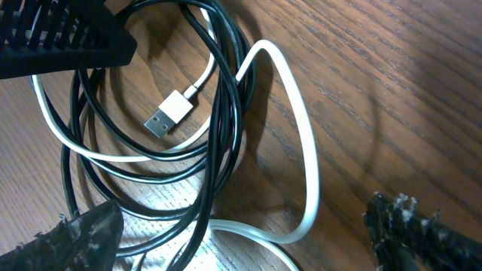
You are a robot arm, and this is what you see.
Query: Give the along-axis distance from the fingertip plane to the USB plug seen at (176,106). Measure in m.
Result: Roughly 0.061 metres.
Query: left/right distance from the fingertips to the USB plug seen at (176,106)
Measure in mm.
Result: That's 36 millimetres to the left.
